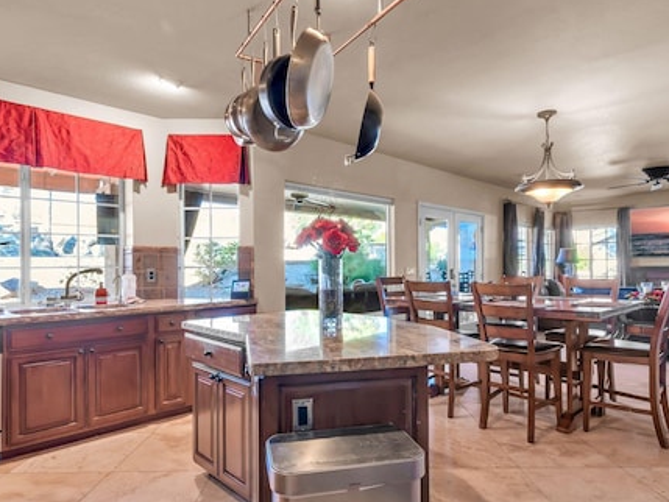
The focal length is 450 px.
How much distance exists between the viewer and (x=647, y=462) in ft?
8.64

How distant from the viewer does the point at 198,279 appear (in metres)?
4.12

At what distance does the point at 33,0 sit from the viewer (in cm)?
230

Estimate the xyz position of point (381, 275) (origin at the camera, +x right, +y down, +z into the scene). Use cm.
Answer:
(58, 30, 548)

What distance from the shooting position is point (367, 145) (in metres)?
2.18

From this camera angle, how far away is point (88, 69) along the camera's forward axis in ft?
10.2

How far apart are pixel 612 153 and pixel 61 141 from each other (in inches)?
228

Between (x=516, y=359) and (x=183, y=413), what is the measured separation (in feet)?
8.33

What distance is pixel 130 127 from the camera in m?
3.91

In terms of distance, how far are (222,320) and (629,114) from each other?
395 cm

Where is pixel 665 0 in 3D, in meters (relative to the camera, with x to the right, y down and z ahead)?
(1.68, -1.26, 2.30)

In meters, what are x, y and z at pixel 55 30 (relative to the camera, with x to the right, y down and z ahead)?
(-1.59, -1.26, 2.59)

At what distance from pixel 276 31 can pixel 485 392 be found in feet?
8.62

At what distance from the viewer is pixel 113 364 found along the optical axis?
3106mm

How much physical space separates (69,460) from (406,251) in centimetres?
407

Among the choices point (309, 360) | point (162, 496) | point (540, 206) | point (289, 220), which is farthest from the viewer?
point (540, 206)

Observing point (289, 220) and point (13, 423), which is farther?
point (289, 220)

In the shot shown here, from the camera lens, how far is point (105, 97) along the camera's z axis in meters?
3.60

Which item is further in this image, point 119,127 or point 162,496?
point 119,127

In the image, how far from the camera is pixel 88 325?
2.99 metres

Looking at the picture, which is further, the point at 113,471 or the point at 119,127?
the point at 119,127

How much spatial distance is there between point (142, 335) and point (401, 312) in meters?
2.59

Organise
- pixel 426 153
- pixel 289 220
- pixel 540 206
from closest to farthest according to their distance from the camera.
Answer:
pixel 289 220
pixel 426 153
pixel 540 206
